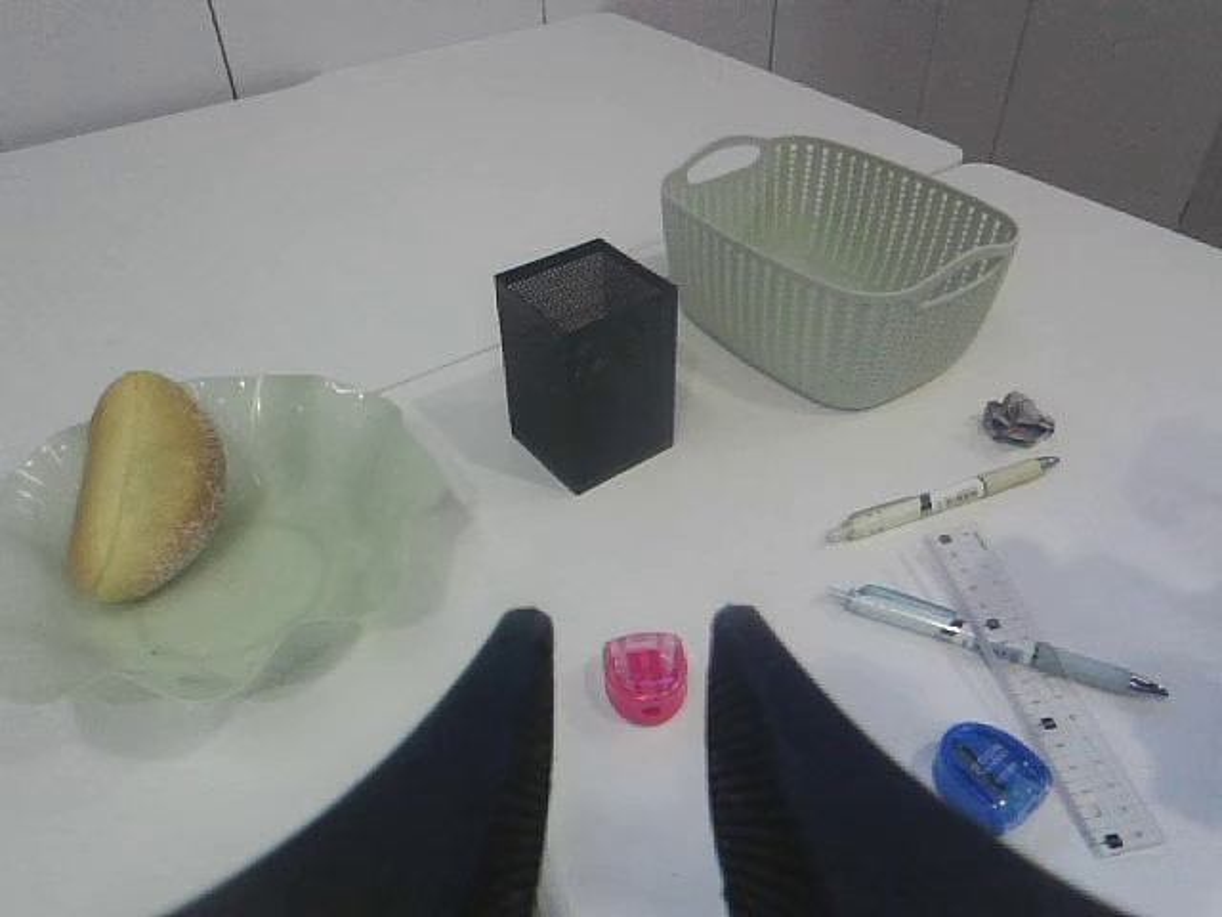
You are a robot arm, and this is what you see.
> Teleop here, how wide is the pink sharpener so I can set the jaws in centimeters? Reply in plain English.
Roughly 3.6 cm.
